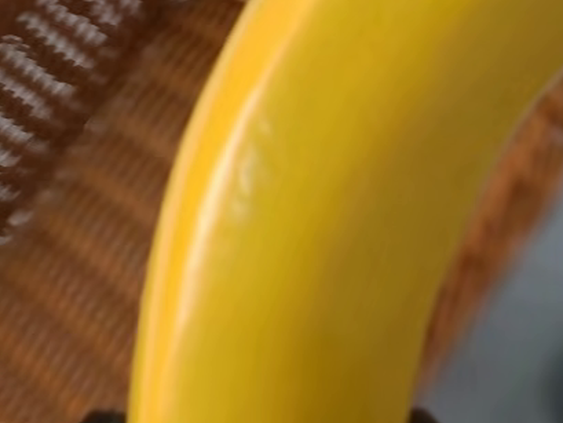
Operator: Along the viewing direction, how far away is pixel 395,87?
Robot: 8.3 centimetres
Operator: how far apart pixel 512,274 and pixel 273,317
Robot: 24.0 centimetres
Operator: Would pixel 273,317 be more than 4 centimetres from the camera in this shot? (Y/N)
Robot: Y
